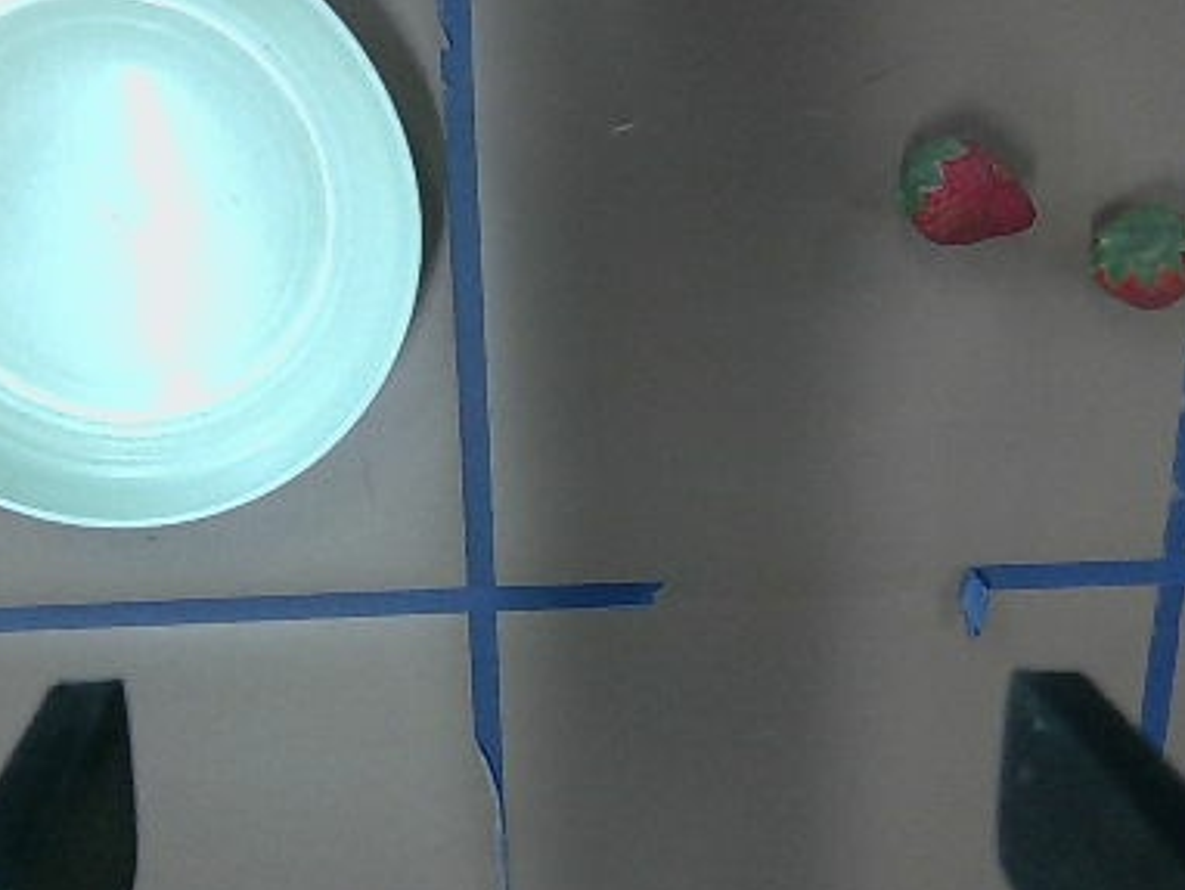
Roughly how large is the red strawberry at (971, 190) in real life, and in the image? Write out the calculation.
Physical size: about 3.5 cm
Opposite edges: (901, 190), (1025, 190)
Size in the image = 1025 - 901 = 124 px
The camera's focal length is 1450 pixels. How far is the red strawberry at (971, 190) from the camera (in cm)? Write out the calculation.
Depth = focal length * physical size / size in the image = 1450 * 3.5 / 124 = 40.9 cm
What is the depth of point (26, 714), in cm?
52.5
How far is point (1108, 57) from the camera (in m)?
0.441
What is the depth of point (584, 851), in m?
0.542
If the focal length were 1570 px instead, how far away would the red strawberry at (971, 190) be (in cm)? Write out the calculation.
Depth = focal length * physical size / size in the image = 1570 * 3.5 / 124 = 44.3 cm
